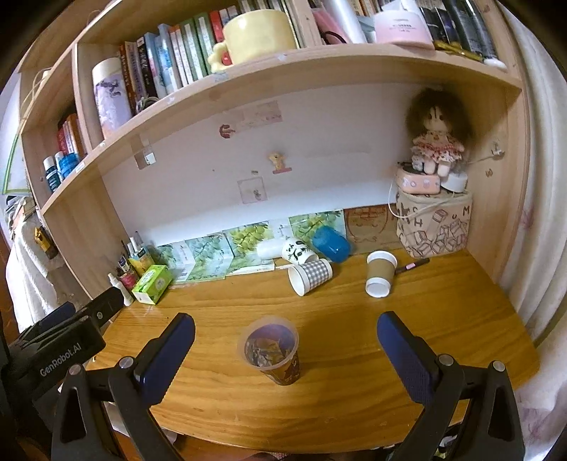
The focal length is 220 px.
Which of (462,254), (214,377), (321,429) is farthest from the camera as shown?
(462,254)

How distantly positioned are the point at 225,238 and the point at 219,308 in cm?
23.8

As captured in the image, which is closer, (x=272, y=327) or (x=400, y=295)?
(x=272, y=327)

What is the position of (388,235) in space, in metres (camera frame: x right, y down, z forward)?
(0.303, -0.043, 0.605)

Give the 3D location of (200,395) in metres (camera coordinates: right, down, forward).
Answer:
(-0.164, 0.276, 0.326)

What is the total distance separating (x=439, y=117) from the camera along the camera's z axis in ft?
1.09

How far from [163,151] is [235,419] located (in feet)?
2.23

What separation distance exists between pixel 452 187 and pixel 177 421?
0.78 m

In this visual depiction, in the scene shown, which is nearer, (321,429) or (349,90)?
(321,429)

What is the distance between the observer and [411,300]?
0.40 metres

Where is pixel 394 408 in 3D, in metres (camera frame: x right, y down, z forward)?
(0.165, 0.242, 0.239)

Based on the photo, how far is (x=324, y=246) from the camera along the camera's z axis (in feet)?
1.85

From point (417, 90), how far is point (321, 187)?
0.39 meters

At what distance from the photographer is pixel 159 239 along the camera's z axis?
0.69 meters

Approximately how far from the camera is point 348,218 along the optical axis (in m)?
0.60

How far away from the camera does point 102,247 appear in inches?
21.82

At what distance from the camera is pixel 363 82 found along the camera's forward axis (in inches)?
15.12

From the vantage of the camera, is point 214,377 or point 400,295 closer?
point 214,377

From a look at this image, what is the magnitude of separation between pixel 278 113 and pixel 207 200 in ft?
1.04

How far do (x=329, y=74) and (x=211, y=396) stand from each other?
1.958 ft

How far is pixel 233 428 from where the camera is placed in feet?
0.87

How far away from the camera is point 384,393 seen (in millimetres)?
267

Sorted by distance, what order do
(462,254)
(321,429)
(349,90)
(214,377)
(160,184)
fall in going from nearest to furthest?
(321,429) → (214,377) → (349,90) → (462,254) → (160,184)
